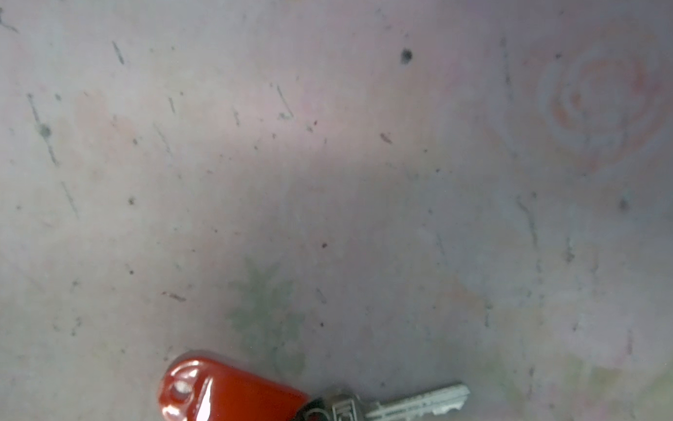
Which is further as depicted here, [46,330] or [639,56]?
[639,56]

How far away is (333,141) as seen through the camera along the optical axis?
0.09m

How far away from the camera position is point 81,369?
3.28 inches

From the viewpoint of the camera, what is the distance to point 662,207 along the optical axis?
107mm

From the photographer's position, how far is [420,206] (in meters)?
0.10

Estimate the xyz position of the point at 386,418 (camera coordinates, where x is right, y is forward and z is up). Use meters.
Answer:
(0.015, 0.098, -0.060)

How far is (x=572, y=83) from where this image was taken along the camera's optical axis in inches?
3.97

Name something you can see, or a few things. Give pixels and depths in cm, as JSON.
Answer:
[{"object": "red-tagged key", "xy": [233, 409], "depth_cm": 8.8}]

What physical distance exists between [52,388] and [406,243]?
0.11 m

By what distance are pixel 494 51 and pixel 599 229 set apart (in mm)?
57

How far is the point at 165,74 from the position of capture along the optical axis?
0.277 ft

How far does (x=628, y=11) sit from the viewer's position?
0.335 feet

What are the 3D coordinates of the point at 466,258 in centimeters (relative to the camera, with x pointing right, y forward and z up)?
(3.7, 9.9, -1.3)

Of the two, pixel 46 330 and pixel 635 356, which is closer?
pixel 46 330

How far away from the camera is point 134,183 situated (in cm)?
8.4

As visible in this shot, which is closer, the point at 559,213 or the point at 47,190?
the point at 47,190

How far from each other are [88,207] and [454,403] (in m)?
0.12

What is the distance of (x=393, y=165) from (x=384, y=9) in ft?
0.12
